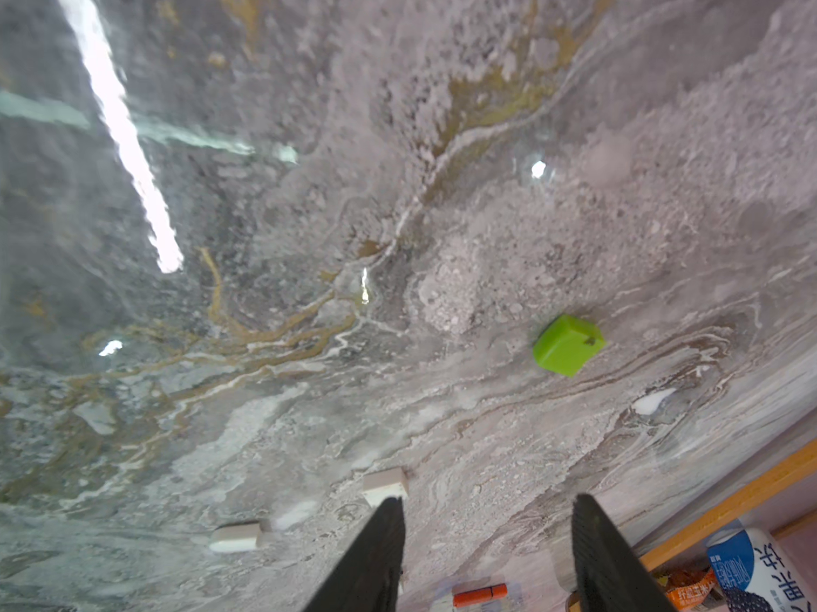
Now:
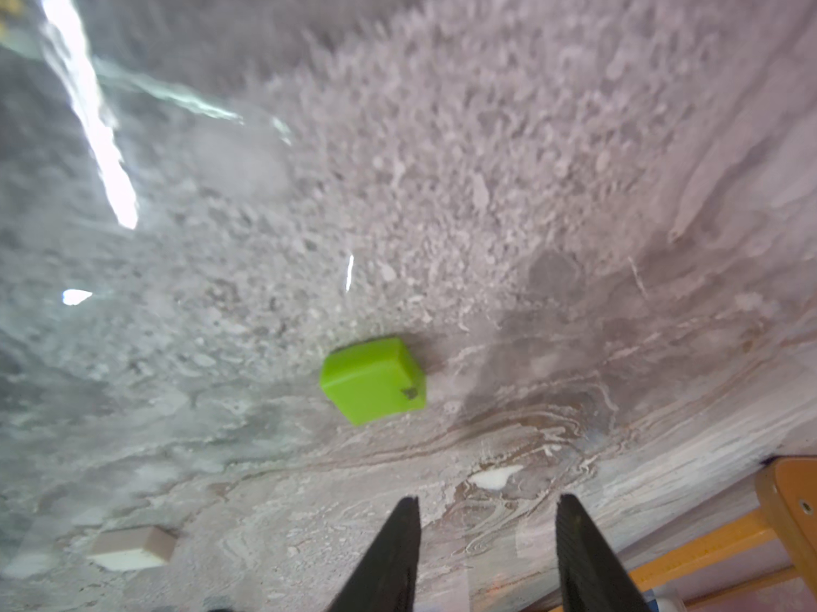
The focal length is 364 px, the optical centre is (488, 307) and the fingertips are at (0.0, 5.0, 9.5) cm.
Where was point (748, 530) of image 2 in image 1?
out of view
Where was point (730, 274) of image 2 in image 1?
out of view
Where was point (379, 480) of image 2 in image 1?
[571, 409]
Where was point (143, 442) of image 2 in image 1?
[439, 384]
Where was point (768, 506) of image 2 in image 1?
out of view
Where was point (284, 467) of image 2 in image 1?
[514, 400]
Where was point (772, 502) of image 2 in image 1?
out of view
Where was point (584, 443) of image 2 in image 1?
[727, 362]
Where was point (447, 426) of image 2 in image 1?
[638, 353]
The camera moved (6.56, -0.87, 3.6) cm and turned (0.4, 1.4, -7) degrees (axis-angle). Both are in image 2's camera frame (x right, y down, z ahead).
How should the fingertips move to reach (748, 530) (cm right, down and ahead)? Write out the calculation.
Same point in image 1: out of view, so can't triangulate
Depth by eye ≈ 16.4 cm
Right of the camera ≈ 11.7 cm
Down from the camera ≈ 9.5 cm
From the fingertips = (right, down, depth) - fingertips = (11.7, 9.5, 16.4) - (0.0, 5.0, 9.5) = (11.7, 4.5, 6.9) cm
If I closed now, would that point be between the fingertips? no
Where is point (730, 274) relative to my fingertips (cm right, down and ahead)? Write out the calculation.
Same point in image 1: out of view, so can't triangulate
Depth by eye ≈ 8.1 cm
Right of the camera = (x - centre x) × depth / focal length = (730 - 488) × 8.1 / 364 = 5.4 cm
Down from the camera = (y - centre y) × depth / focal length = (274 - 307) × 8.1 / 364 = -0.7 cm
From the fingertips = (right, down, depth) - fingertips = (5.4, -0.7, 8.1) - (0.0, 5.0, 9.5) = (5.4, -5.7, -1.4) cm
If I closed now, would that point be between the fingertips? no
